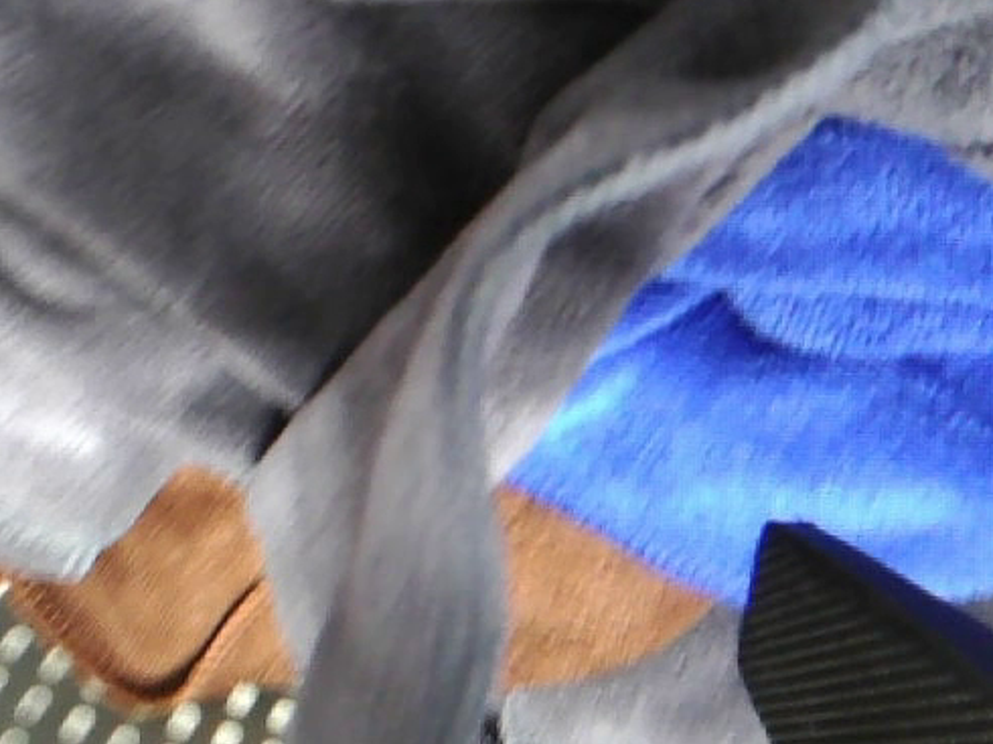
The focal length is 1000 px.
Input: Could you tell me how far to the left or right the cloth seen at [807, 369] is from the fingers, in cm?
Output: right 6.9
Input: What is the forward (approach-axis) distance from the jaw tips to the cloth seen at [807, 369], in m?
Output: 0.037
